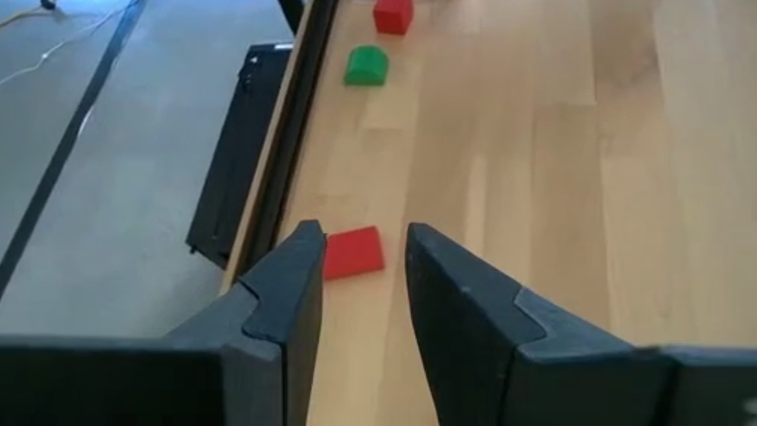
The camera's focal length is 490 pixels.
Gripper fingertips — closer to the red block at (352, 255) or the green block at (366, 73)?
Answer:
Should be the red block.
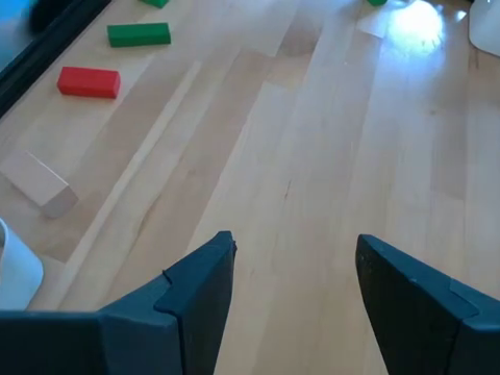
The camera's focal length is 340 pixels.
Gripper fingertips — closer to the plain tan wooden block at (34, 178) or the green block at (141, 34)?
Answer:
Should be the plain tan wooden block.
